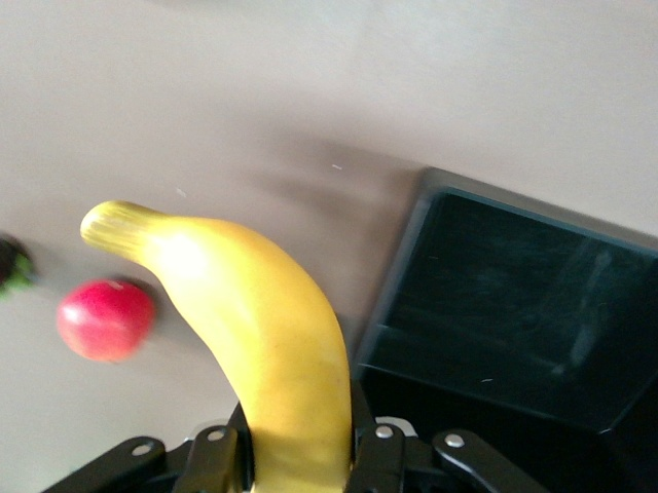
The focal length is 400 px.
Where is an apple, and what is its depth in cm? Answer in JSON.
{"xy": [106, 315], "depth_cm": 36.6}
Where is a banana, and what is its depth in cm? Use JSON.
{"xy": [265, 323], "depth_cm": 10.9}
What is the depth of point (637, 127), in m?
0.31
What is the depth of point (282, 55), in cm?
30.8
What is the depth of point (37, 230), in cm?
39.7
